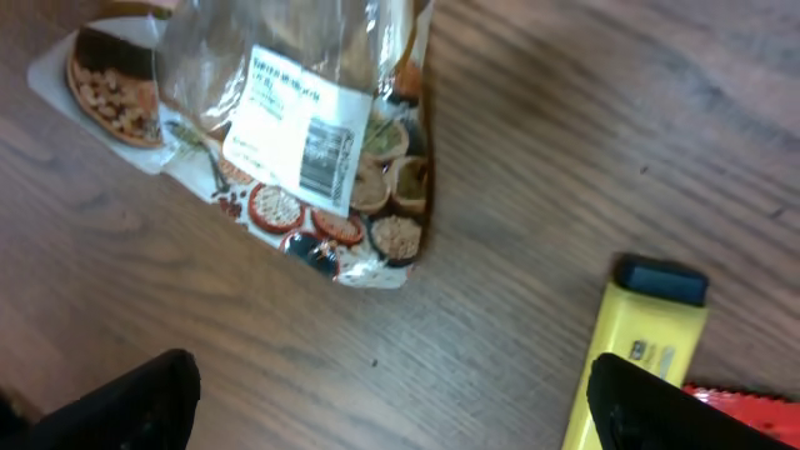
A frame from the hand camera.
the yellow highlighter seen at 654,311 in-plane gripper correction: 72 millimeters right and 2 millimeters up
jaw tip to the bag seen at 251,95 distance: 95 millimeters
